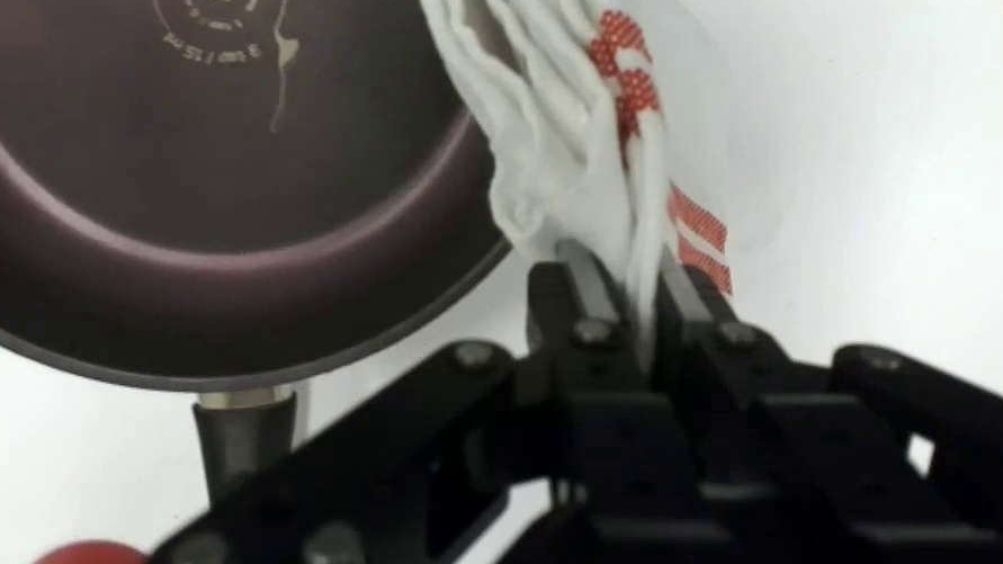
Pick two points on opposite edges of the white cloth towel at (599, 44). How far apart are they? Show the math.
Physical size ≈ 5.1 cm
Edges: (460, 93), (688, 14)
Size in the image = √((688 - 460)² + (93 - 14)²) = 241 px
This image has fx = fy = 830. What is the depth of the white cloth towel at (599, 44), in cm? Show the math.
Distance = focal length × physical size / size in the image = 830 × 5.1 / 241 = 17.6 cm
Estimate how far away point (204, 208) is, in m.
0.37
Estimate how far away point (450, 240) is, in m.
0.36
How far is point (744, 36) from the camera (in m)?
0.38
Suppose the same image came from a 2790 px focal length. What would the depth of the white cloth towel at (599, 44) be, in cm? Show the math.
Distance = focal length × physical size / size in the image = 2790 × 5.1 / 241 = 59.0 cm
